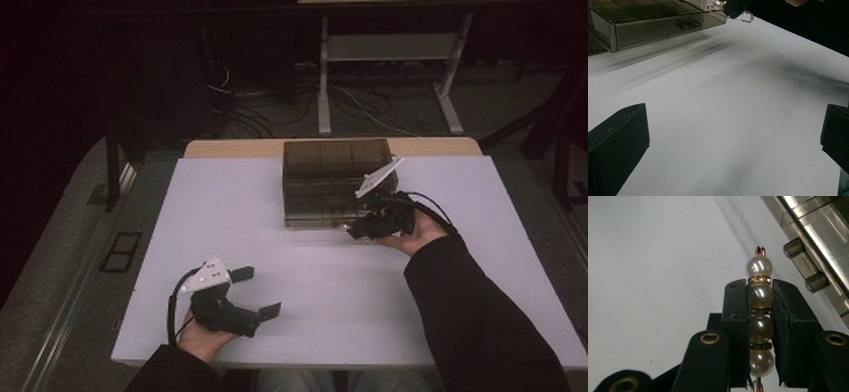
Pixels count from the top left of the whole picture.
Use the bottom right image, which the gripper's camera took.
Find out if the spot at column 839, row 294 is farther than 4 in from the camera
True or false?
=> True.
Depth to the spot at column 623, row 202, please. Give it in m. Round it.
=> Roughly 0.24 m from the viewpoint.
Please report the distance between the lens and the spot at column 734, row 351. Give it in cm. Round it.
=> About 7 cm.
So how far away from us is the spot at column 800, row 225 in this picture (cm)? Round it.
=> 14 cm or so.
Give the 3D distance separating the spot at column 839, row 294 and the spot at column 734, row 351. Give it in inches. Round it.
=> Estimated: 3 in.
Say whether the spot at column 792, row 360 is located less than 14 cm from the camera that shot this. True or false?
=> True.
